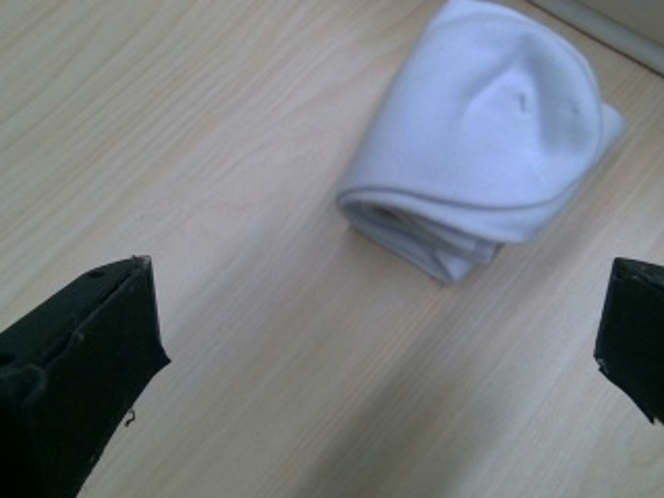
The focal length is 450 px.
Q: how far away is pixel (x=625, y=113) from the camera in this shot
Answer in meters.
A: Approx. 0.192 m
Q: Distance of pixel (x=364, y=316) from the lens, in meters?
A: Approx. 0.175 m
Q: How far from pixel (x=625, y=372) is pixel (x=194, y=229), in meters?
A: Approx. 0.161 m
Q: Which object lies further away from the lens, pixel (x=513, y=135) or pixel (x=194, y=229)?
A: Pixel (x=194, y=229)
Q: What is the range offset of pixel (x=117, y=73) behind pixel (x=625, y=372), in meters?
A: Approx. 0.139 m
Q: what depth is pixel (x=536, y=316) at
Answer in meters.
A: Approx. 0.169 m
